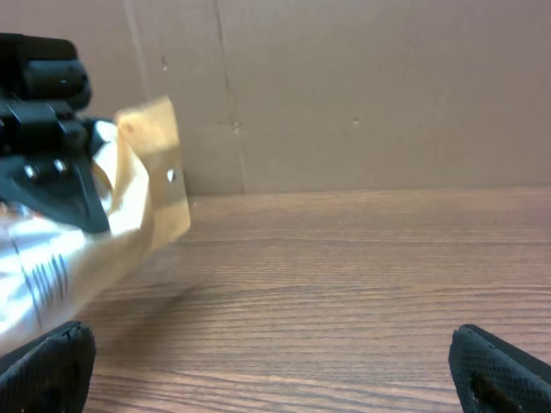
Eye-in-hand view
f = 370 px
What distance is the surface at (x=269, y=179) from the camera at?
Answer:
631 mm
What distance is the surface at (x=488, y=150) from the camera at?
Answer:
553 mm
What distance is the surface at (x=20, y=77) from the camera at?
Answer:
274 mm
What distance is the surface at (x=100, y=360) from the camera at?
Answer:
337 mm
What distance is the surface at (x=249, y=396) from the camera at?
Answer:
289 mm
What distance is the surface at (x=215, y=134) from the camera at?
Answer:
614 mm
